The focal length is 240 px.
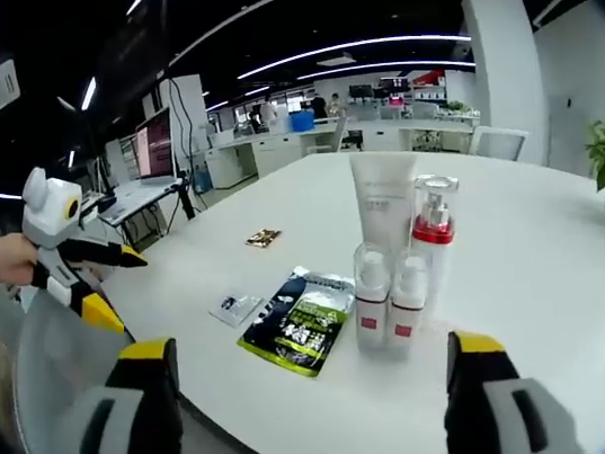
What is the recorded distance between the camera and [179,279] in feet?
1.36

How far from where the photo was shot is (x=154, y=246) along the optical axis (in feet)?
1.94

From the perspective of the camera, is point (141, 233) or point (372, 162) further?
point (141, 233)

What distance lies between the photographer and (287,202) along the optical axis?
66.5 centimetres

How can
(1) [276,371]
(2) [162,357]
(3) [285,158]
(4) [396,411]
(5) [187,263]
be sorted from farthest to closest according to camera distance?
(3) [285,158] → (5) [187,263] → (1) [276,371] → (4) [396,411] → (2) [162,357]

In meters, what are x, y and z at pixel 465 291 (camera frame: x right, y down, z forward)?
(0.218, 0.085, 0.254)

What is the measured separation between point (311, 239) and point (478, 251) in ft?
1.02

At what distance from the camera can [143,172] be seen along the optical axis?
0.77 m

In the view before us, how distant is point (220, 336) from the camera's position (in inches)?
10.91

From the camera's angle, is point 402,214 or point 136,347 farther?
point 402,214

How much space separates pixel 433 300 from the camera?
0.645 feet

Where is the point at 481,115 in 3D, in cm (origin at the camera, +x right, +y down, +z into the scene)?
(201.1, -129.7, 189.1)

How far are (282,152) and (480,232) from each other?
2.71 metres

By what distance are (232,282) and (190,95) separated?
4789mm

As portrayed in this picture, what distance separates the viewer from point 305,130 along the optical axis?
2.85m

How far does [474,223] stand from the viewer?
386mm

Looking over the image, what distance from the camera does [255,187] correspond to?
2.884 ft

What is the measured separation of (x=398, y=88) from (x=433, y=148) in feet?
4.71

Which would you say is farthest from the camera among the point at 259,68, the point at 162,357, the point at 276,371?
the point at 259,68

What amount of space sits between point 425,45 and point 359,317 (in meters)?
5.63

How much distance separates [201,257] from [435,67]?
6128mm

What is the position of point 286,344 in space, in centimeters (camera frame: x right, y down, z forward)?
(-1.9, 13.5, 24.9)
